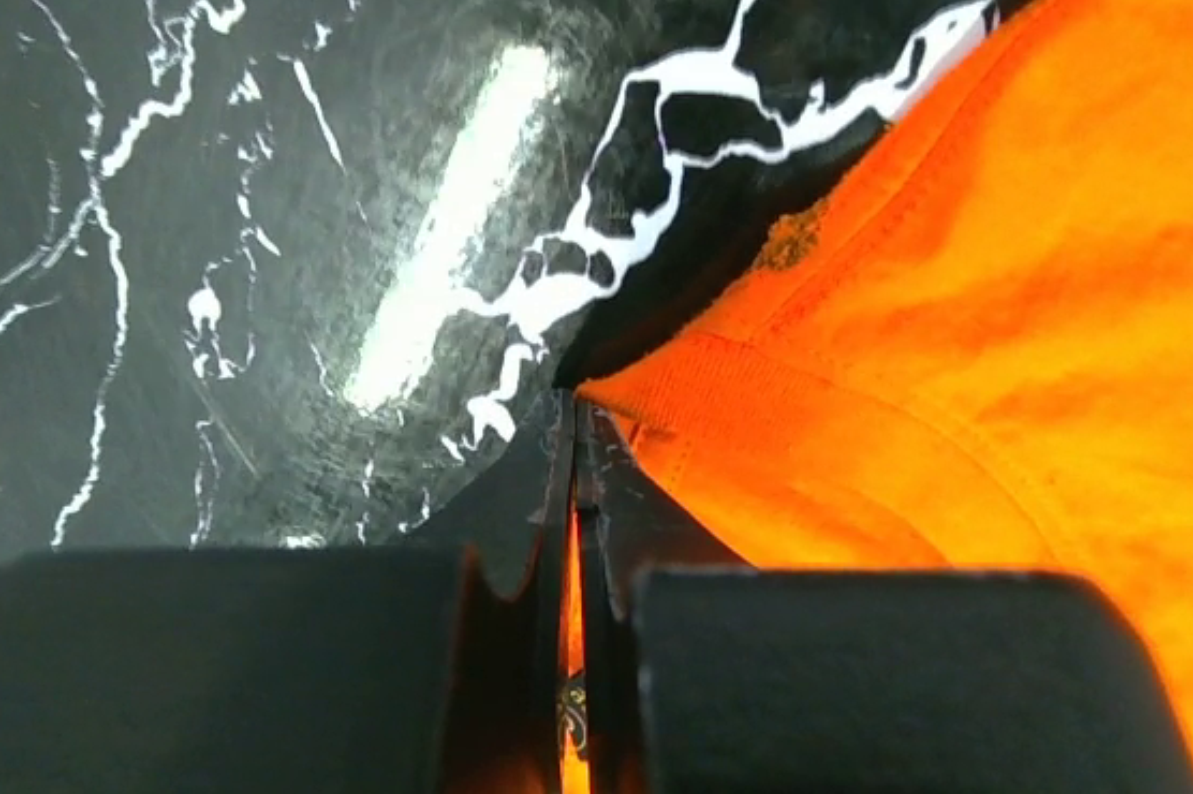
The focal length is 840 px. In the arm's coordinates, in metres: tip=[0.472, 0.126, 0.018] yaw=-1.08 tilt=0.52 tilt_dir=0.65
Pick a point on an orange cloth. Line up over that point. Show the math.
Orange cloth: at (994, 359)
Spot straight below the gripper: (578, 421)
Offset right in the picture ≈ 0.067 m
Offset up in the picture ≈ 0.017 m
Picture right, in the arm's axes = (cos(yaw), sin(yaw)) = (cos(-1.08), sin(-1.08)) = (0.471, -0.882)
Picture up, in the arm's axes = (-sin(yaw), cos(yaw)) = (0.882, 0.471)
Move = offset right * picture right + offset up * picture up = 0.067 * (0.471, -0.882) + 0.017 * (0.882, 0.471) = (0.047, -0.051) m
Goal = tip + move = (0.472, 0.126) + (0.047, -0.051) = (0.519, 0.075) m
Length of the move = sqrt(0.047^2 + (-0.051)^2) = 0.069 m
Lined up to begin with (within 0.02 m)? 0.069 >= 0.02, so no
